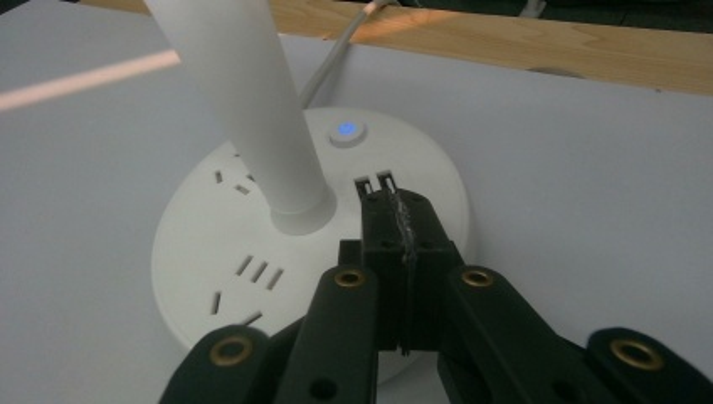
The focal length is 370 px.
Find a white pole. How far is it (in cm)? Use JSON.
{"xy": [221, 32], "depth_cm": 7.2}
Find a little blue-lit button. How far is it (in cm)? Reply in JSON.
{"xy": [347, 133], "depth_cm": 15.0}
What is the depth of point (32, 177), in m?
0.216
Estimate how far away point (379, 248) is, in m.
0.077
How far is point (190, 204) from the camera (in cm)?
14.1
